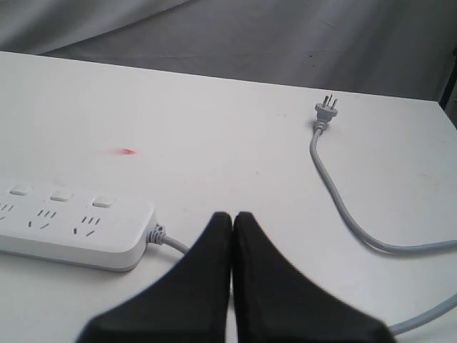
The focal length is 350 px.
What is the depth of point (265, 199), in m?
0.40
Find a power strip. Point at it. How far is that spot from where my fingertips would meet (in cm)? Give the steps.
Where the fingertips would meet: at (232, 255), depth ≈ 12.0 cm
Power strip: at (89, 229), depth ≈ 30.1 cm
Ahead = object depth − fingertip depth = 30.1 − 12.0 = 18.1 cm
Right of the fingertips ≈ -11.9 cm
Down from the fingertips ≈ 2.8 cm
Distance = √(ahead² + right² + down²) = √(18.1² + (-11.9)² + 2.8²) = 21.8 cm
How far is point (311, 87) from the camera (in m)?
1.23
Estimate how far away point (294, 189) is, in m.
0.41
